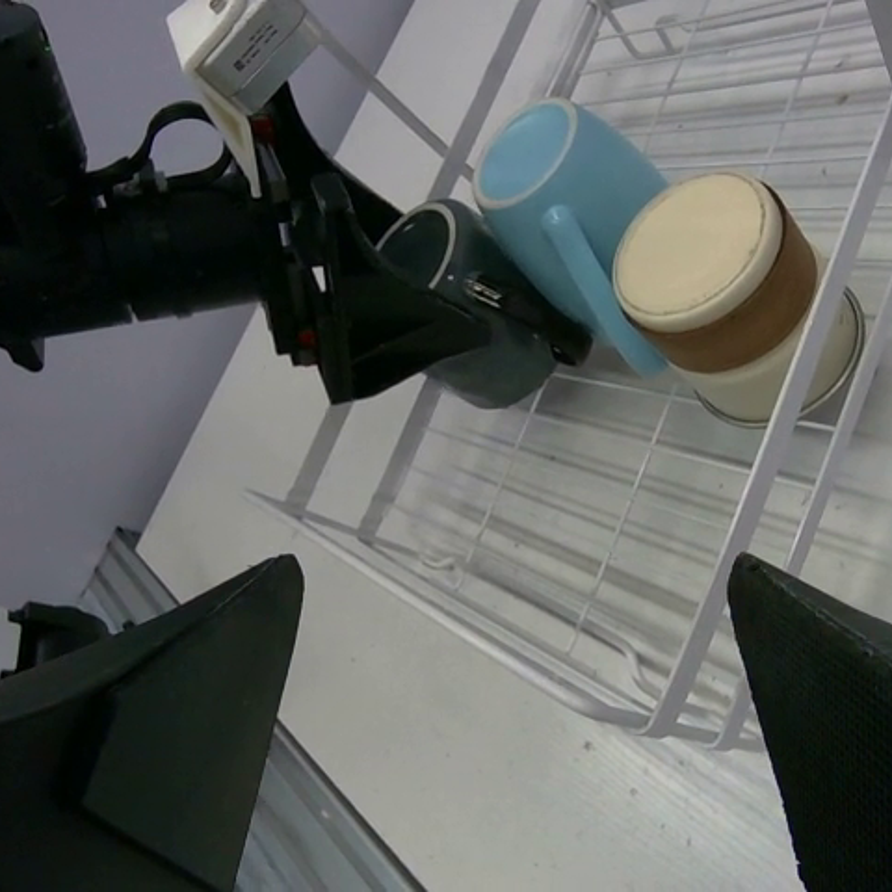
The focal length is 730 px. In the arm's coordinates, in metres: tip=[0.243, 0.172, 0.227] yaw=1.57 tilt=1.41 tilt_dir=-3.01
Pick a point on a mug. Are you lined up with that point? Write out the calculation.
Mug: at (439, 242)
Spot straight below the gripper: (843, 693)
Error right in the picture ≈ -0.108 m
Error up in the picture ≈ 0.207 m
Picture right, in the arm's axes = (cos(yaw), sin(yaw)) = (cos(1.57), sin(1.57)) = (0.001, 1.000)
Picture up, in the arm's axes = (-sin(yaw), cos(yaw)) = (-1.000, 0.001)
Move = error right × picture right + error up × picture up = -0.108 × (0.001, 1.000) + 0.207 × (-1.000, 0.001) = (-0.207, -0.108) m
New position = tip + move = (0.243, 0.172) + (-0.207, -0.108) = (0.036, 0.064) m
Distance to move = √((-0.207)² + (-0.108)²) = 0.233 m
Lined up (within 0.02 m)? 0.233 ≥ 0.02, so no
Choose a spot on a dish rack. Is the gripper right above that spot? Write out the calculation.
Dish rack: at (567, 528)
Spot straight below the gripper: (843, 693)
Error right in the picture ≈ -0.131 m
Error up in the picture ≈ 0.106 m
Picture right, in the arm's axes = (cos(yaw), sin(yaw)) = (cos(1.57), sin(1.57)) = (0.001, 1.000)
Picture up, in the arm's axes = (-sin(yaw), cos(yaw)) = (-1.000, 0.001)
Move = error right × picture right + error up × picture up = -0.131 × (0.001, 1.000) + 0.106 × (-1.000, 0.001) = (-0.106, -0.131) m
New position = tip + move = (0.243, 0.172) + (-0.106, -0.131) = (0.137, 0.041) m
Distance to move = √((-0.106)² + (-0.131)²) = 0.169 m
Lined up (within 0.02 m)? 0.169 ≥ 0.02, so no
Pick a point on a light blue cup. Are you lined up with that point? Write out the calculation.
Light blue cup: at (564, 184)
Spot straight below the gripper: (843, 693)
Error right in the picture ≈ -0.028 m
Error up in the picture ≈ 0.183 m
Picture right, in the arm's axes = (cos(yaw), sin(yaw)) = (cos(1.57), sin(1.57)) = (0.001, 1.000)
Picture up, in the arm's axes = (-sin(yaw), cos(yaw)) = (-1.000, 0.001)
Move = error right × picture right + error up × picture up = -0.028 × (0.001, 1.000) + 0.183 × (-1.000, 0.001) = (-0.183, -0.028) m
New position = tip + move = (0.243, 0.172) + (-0.183, -0.028) = (0.060, 0.144) m
Distance to move = √((-0.183)² + (-0.028)²) = 0.185 m
Lined up (within 0.02 m)? 0.185 ≥ 0.02, so no
